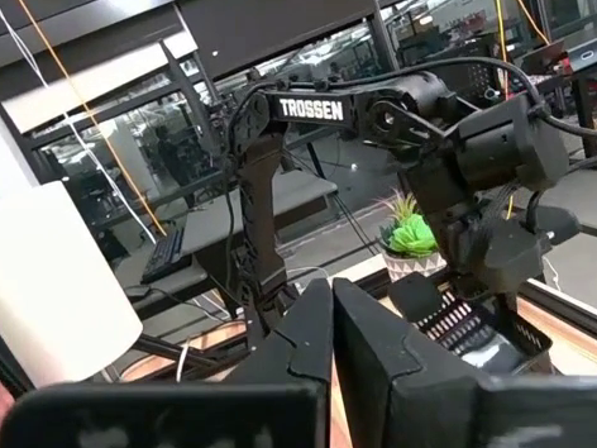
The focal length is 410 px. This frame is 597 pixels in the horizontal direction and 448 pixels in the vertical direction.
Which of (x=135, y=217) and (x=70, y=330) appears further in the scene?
(x=135, y=217)

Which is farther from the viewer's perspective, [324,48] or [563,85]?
[324,48]

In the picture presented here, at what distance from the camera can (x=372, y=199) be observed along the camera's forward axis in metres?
3.814

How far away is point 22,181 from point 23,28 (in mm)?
1145

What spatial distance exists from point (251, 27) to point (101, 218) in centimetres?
204.1

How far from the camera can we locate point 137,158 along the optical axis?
135.81 inches

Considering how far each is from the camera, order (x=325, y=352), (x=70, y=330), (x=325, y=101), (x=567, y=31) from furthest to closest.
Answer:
1. (x=567, y=31)
2. (x=70, y=330)
3. (x=325, y=101)
4. (x=325, y=352)

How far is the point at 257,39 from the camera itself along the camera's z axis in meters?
3.359

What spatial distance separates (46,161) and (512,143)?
3759mm

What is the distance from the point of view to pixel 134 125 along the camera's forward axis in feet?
11.121

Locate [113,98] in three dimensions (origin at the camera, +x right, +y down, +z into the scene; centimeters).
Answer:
(-151.2, -102.6, 330.7)

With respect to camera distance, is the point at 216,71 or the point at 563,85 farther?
the point at 216,71

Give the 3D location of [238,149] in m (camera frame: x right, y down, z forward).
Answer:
(-0.082, -0.101, 0.560)

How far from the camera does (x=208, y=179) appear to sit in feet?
11.668

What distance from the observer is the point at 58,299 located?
1.664 ft

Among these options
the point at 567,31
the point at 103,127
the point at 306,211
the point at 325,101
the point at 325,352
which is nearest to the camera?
the point at 325,352

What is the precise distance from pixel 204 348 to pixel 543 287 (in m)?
0.610

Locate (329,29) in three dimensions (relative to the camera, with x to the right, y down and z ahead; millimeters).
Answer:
(259, -1629, 3430)

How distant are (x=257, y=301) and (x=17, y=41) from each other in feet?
11.049

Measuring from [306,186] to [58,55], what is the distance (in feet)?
9.456

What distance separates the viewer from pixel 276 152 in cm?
57.1

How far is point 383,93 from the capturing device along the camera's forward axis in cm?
41.2

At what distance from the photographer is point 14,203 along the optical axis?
18.76 inches
